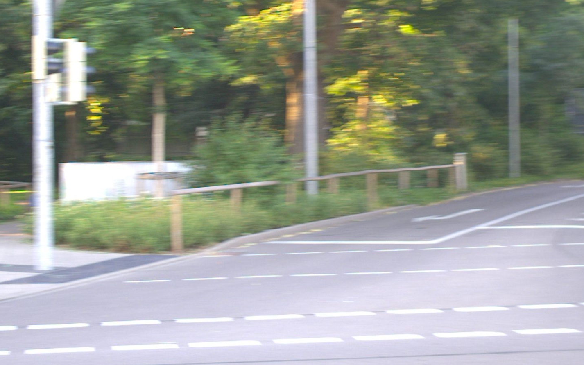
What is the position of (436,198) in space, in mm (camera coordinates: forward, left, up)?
(35468, -3645, -394)

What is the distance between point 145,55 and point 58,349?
12177 mm

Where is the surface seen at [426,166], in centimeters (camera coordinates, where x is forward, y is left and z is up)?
(3847, -368, 43)

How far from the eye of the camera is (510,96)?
61.4m

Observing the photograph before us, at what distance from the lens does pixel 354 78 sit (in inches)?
1659

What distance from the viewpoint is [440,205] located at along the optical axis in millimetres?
34805

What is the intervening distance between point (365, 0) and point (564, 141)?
85.9 ft

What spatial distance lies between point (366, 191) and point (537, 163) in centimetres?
2305

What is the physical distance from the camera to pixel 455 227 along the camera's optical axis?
27401mm

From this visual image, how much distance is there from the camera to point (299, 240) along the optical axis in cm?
2461

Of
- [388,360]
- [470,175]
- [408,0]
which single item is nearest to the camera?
[388,360]

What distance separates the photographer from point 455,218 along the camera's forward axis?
29979mm

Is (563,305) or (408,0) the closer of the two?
(563,305)

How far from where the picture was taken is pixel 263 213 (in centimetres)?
2414

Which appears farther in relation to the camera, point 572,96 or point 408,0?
point 572,96

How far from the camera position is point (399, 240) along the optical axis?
78.6ft

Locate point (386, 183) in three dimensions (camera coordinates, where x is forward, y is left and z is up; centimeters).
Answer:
(3610, -243, -2)

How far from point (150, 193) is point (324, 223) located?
3.48m

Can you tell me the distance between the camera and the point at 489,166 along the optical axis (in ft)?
155

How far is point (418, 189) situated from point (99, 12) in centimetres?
1469

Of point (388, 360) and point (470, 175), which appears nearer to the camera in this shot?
point (388, 360)

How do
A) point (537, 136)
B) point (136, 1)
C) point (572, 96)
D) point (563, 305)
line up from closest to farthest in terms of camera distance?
1. point (563, 305)
2. point (136, 1)
3. point (537, 136)
4. point (572, 96)

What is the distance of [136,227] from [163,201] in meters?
5.28
